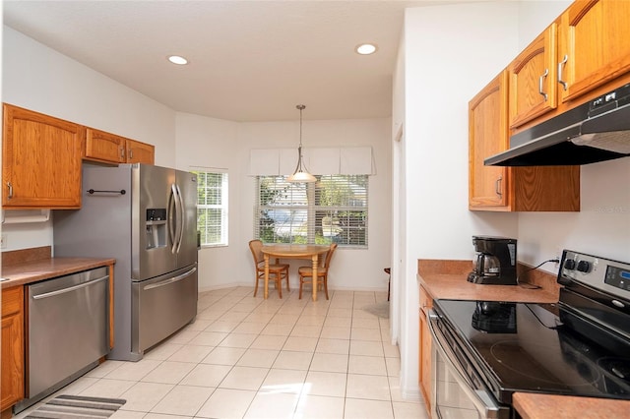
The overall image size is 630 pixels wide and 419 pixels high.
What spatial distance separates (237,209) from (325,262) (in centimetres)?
181

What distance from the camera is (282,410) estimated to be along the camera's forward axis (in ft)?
6.97

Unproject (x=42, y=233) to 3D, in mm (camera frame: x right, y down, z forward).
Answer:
(-2449, 217, 2830)

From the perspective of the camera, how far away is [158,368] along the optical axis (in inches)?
106

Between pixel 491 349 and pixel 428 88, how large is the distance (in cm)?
175

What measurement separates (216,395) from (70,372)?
114cm

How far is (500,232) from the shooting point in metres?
2.17

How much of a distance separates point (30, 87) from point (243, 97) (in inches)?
83.5

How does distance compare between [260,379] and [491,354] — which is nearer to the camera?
[491,354]

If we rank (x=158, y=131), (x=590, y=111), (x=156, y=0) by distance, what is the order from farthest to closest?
(x=158, y=131) > (x=156, y=0) > (x=590, y=111)

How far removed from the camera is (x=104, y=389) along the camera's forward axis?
2381mm

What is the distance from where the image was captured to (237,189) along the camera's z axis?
17.7ft

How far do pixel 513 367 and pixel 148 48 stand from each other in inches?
136

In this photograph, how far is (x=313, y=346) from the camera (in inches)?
121

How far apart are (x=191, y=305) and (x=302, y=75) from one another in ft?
9.28

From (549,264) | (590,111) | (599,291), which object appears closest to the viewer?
(590,111)

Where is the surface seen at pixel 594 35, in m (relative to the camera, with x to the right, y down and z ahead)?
(0.98, -0.61, 1.11)

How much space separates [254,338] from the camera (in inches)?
128

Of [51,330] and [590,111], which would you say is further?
[51,330]

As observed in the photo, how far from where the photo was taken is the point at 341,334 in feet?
11.0

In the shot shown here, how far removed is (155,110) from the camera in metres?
4.29

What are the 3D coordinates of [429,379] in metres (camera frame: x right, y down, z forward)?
(0.68, 1.00, 1.86)
